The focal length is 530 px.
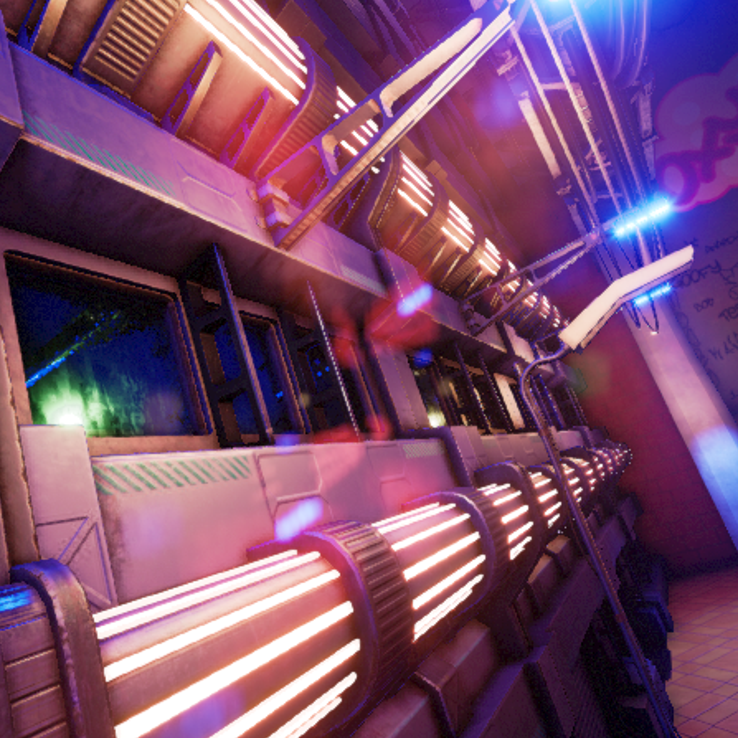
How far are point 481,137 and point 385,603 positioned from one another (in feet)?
76.1

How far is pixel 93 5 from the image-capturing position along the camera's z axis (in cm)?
375

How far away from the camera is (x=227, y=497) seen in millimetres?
2786

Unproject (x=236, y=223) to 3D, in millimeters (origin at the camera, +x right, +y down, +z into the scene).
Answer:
(-1002, -1089, 4048)

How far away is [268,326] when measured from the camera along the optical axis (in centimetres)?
498

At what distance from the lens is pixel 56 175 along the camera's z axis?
116 inches

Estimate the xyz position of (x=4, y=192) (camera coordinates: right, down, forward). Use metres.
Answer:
(-1.95, -0.93, 2.85)

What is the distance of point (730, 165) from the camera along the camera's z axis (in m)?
16.3

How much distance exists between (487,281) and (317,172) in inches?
233

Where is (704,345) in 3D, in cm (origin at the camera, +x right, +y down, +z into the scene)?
(1011, -66, 1609)

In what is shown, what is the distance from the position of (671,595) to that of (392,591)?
17.0 m

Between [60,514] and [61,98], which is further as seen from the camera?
[61,98]

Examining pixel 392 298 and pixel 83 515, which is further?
pixel 392 298

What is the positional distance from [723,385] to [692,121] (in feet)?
27.1

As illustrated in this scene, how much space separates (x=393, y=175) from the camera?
675 cm

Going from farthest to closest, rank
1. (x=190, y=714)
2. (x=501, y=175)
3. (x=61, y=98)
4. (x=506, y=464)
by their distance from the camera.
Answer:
(x=501, y=175)
(x=506, y=464)
(x=61, y=98)
(x=190, y=714)

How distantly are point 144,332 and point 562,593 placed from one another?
6.60 meters

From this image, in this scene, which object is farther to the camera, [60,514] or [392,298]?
[392,298]

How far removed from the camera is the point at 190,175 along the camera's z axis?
380 cm

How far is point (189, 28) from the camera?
13.8ft

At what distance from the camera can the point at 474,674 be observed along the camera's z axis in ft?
15.6

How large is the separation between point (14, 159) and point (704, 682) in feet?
42.5

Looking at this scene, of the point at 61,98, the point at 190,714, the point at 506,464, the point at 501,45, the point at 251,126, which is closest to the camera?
the point at 190,714
